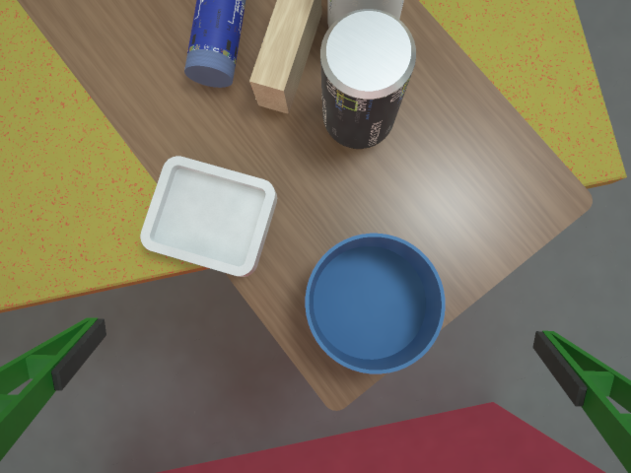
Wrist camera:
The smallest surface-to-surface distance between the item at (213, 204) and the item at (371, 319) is 52 mm.
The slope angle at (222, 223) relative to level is 0°.
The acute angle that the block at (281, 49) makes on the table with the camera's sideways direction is 73°.
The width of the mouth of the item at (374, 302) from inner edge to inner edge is 100 mm.
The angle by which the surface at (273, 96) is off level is 90°.
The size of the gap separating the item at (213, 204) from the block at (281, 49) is 69 mm.
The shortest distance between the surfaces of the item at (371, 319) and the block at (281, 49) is 134 mm.
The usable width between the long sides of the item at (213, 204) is 71 mm.
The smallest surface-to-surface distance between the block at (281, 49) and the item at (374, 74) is 29 mm.
